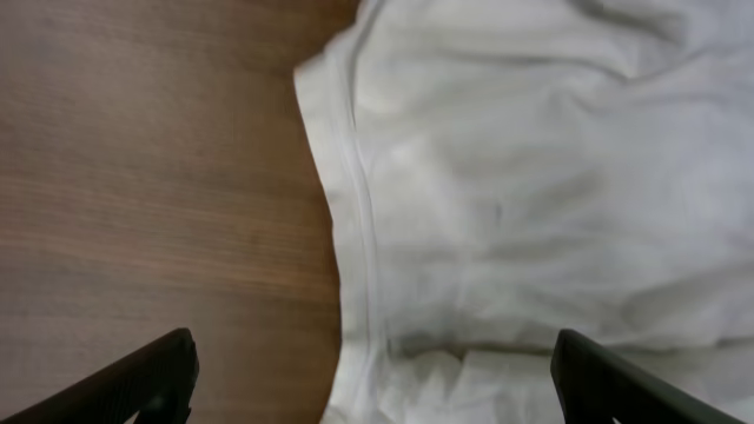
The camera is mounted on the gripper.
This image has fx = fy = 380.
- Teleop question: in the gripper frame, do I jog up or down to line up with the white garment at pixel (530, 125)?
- Move the gripper up.
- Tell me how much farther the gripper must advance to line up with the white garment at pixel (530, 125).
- 116 millimetres or so.
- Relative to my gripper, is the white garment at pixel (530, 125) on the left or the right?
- right
